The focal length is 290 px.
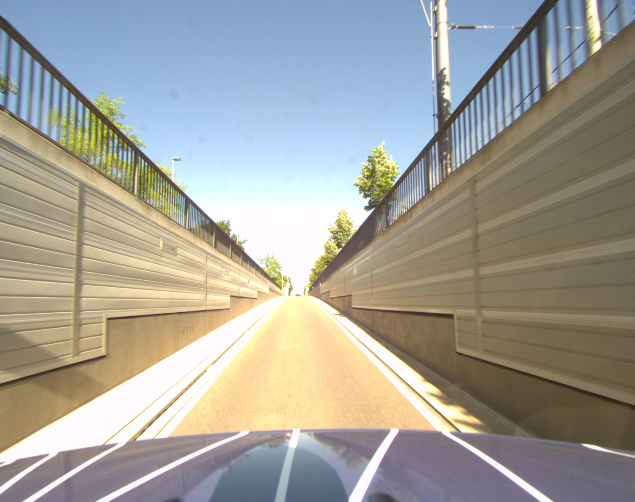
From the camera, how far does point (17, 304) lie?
8.44ft

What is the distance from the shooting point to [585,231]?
2.30 metres

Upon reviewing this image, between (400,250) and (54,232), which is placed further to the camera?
(400,250)

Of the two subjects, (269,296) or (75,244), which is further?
(269,296)

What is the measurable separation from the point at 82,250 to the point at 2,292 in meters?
1.15

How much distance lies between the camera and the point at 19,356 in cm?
253

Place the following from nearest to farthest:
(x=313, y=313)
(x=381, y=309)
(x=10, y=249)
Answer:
(x=10, y=249) → (x=381, y=309) → (x=313, y=313)

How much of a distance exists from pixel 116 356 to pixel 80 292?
1.18m

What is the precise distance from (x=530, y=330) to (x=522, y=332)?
0.36ft

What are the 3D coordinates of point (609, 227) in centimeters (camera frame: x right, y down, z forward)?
(197, -14, 215)

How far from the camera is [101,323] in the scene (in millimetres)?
3724

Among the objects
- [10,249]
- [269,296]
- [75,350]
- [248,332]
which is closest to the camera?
[10,249]

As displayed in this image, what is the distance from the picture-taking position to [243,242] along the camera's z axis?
6174 cm

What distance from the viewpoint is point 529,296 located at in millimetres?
2773

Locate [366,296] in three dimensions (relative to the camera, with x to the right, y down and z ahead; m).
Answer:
(1.49, 1.46, 9.14)

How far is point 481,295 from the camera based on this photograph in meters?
3.43

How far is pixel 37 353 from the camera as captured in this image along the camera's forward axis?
8.90 ft

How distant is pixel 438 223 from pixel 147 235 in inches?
194

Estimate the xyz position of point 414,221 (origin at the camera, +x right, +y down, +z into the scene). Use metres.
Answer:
(1.78, -0.52, 5.65)

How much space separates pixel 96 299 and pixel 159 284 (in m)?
1.77

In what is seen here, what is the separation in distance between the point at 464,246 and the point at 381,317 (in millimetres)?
4300

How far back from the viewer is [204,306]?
801 centimetres
